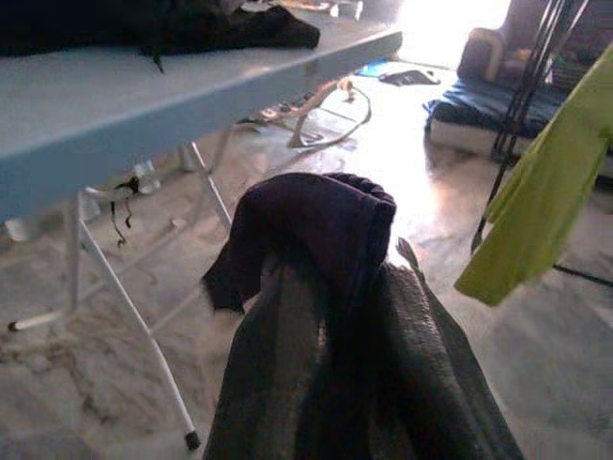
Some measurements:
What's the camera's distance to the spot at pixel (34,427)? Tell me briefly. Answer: The depth of the spot at pixel (34,427) is 0.806m.
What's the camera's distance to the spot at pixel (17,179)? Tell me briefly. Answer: The depth of the spot at pixel (17,179) is 0.237m.
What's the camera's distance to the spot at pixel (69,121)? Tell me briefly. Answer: The depth of the spot at pixel (69,121) is 0.280m.
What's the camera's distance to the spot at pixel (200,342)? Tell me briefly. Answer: The depth of the spot at pixel (200,342) is 0.955m.
